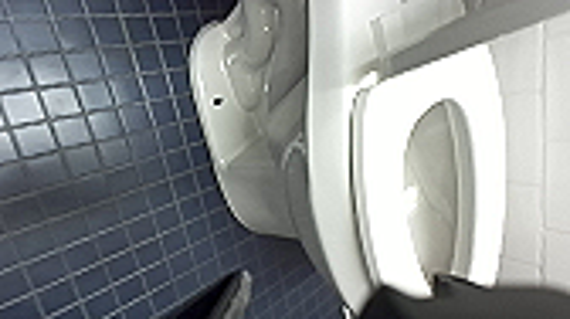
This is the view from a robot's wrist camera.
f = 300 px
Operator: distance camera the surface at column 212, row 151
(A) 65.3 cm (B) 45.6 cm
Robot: (A) 65.3 cm
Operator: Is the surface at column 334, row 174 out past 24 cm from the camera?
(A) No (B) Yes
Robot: (B) Yes
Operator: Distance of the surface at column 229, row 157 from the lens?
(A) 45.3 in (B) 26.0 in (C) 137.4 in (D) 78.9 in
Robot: (B) 26.0 in
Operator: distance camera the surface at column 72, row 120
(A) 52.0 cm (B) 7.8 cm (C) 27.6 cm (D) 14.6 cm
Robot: (A) 52.0 cm
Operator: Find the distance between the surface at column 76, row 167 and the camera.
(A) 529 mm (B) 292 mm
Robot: (A) 529 mm
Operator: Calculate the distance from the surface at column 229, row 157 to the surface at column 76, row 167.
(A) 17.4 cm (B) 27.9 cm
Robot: (B) 27.9 cm
